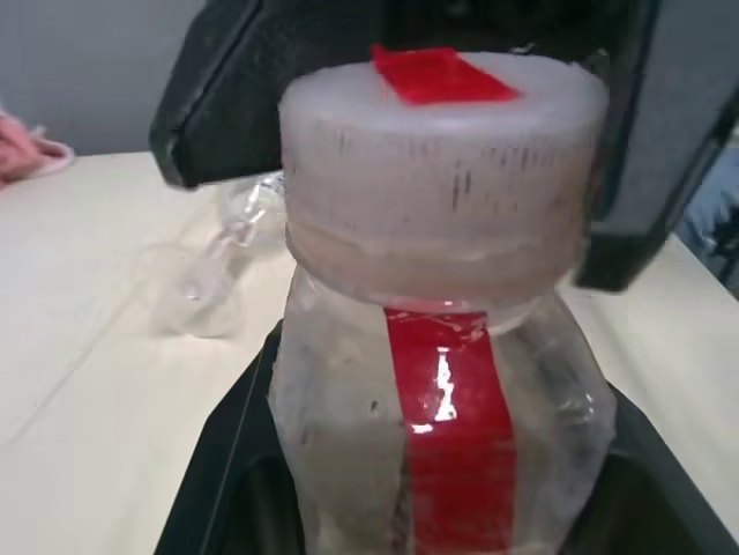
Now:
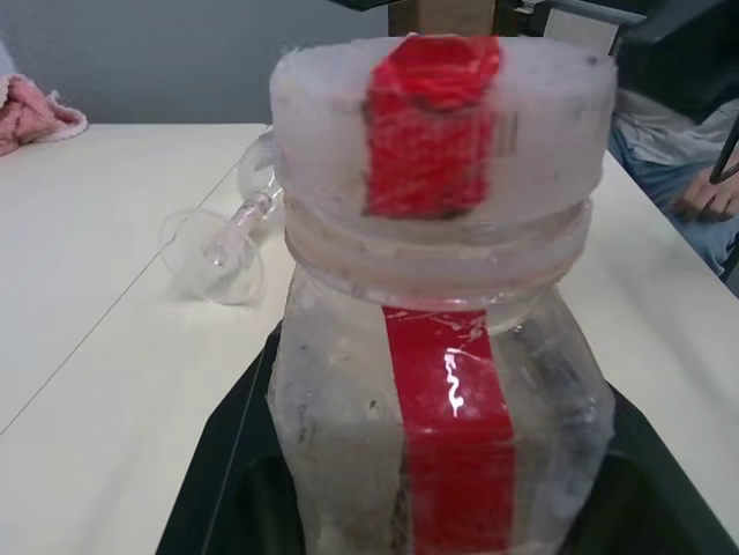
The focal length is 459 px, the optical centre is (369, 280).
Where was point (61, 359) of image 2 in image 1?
[36, 404]
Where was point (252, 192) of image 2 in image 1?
[229, 220]
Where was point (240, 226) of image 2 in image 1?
[216, 258]
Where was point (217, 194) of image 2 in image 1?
[198, 223]
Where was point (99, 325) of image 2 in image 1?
[76, 366]
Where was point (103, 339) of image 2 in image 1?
[79, 381]
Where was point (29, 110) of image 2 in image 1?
[13, 147]
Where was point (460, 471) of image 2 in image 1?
on the gripper
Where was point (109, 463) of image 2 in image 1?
[79, 513]
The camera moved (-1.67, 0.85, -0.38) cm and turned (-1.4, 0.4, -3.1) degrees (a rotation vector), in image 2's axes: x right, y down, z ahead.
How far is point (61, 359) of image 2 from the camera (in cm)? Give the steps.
Match in image 1: (36, 404)
Lens distortion: small
Without the rotation = (36, 404) rotated by (1.4, -0.4, 3.1) degrees = (27, 374)
Disparity in x = 27 - 61 = -34 px
Pixels from centre = 27 - 369 = -342 px
Depth = (focal length * move right - pixels from centre * move ahead) / disparity = (459 * (-1.67) - (-342) * (-0.38)) / (-34) = (-766.53 - 129.96) / (-34) = -896.49 / (-34) = 26.4 cm
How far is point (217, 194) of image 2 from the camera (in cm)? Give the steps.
Match in image 1: (198, 223)
Lens distortion: small
Without the rotation = (198, 223) rotated by (1.4, -0.4, 3.1) degrees = (197, 202)
Disparity in x = 197 - 217 = -20 px
Pixels from centre = 197 - 369 = -172 px
Depth = (focal length * move right - pixels from centre * move ahead) / disparity = (459 * (-1.67) - (-172) * (-0.38)) / (-20) = (-766.53 - 65.36) / (-20) = -831.89 / (-20) = 41.6 cm
